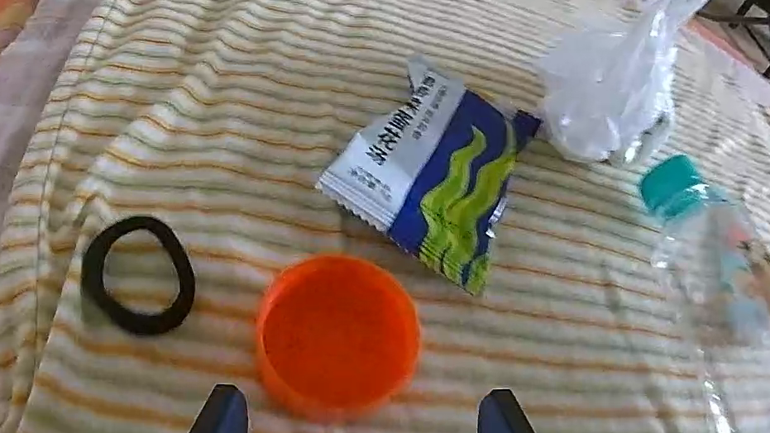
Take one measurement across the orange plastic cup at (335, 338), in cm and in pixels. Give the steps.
Physical span ≈ 4.6 cm
Opposite edges: (256, 338), (419, 338)
Span in the image = 419 − 256 = 163 px
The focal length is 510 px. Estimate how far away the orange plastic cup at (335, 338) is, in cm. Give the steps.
Distance = focal length × physical span ÷ span in the image = 510 × 4.6 ÷ 163 = 14.4 cm
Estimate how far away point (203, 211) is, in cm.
17.2
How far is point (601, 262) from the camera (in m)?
0.202
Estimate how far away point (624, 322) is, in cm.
19.0
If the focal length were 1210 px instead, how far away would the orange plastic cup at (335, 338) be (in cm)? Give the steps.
Distance = focal length × physical span ÷ span in the image = 1210 × 4.6 ÷ 163 = 34.1 cm
